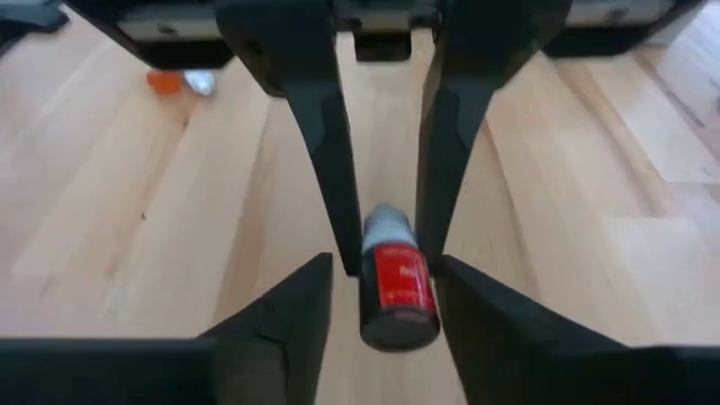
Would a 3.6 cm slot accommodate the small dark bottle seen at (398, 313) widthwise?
Yes.

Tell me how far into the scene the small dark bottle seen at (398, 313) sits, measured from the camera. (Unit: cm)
8.1

